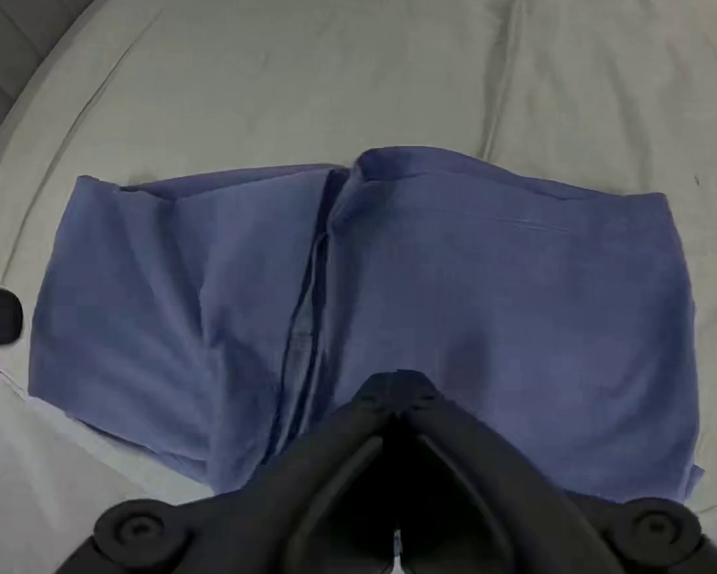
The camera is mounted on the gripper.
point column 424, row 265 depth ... 18.1 centimeters
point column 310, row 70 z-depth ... 25.2 centimeters
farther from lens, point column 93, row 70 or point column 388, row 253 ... point column 93, row 70
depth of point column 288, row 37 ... 27.6 centimeters
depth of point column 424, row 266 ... 18.1 centimeters
